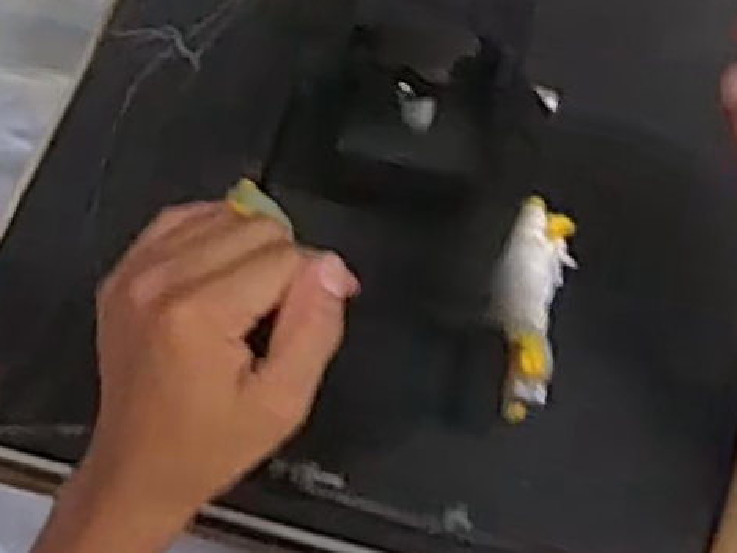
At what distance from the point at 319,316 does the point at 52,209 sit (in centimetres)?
23.4

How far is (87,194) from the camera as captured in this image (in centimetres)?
56.9

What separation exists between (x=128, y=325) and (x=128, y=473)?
0.053 metres

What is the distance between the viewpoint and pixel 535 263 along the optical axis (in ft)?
1.513

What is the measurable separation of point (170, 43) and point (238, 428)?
0.299 meters

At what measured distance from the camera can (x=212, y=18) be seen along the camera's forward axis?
2.036ft

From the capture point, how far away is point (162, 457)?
391 millimetres

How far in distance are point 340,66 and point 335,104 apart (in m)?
0.019

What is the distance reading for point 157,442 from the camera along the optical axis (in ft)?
1.277

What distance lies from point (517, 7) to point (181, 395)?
29.0 centimetres

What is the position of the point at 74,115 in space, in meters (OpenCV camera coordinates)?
(-0.161, -0.088, 0.595)

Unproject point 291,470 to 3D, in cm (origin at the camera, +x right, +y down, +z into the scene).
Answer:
(-3.4, 8.4, 48.7)

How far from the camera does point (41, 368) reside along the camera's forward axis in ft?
1.717

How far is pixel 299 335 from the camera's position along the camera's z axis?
38.6 cm

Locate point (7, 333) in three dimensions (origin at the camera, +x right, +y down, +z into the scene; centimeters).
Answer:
(-17.7, 2.8, 53.5)

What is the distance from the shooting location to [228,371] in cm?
38.1

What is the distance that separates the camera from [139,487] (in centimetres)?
39.4
